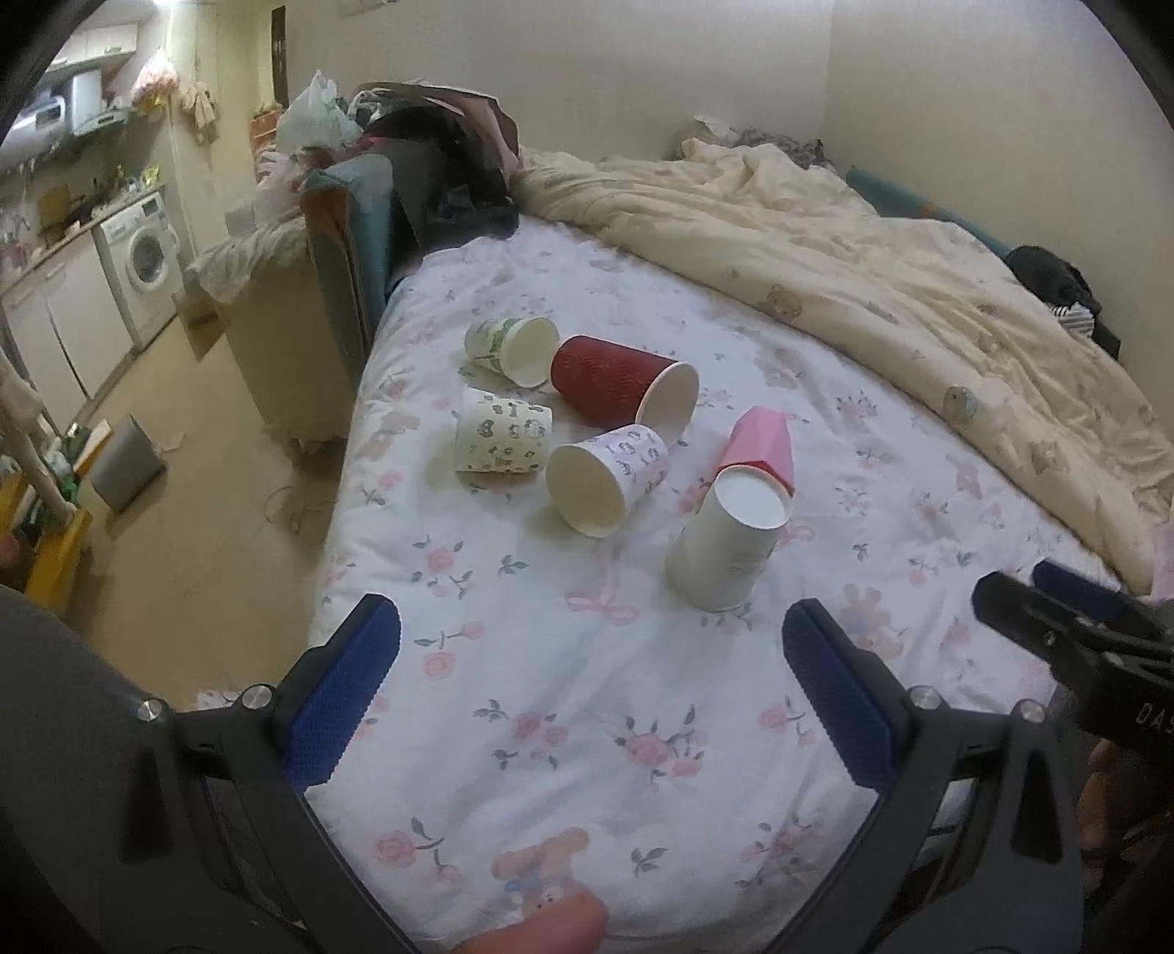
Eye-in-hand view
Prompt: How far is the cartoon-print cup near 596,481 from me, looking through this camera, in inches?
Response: 11.8

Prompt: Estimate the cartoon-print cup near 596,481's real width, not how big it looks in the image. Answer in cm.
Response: 6.0

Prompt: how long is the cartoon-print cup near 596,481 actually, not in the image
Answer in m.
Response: 0.088

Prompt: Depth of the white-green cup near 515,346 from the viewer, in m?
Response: 0.416

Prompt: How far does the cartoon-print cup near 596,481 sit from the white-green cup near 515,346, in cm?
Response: 18.8

